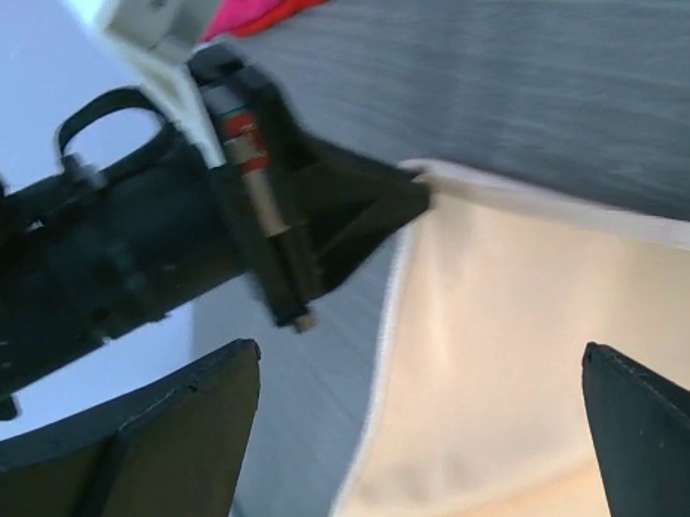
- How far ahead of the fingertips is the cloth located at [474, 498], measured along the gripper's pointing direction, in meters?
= 0.022
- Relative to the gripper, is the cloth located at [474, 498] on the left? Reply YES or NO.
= NO
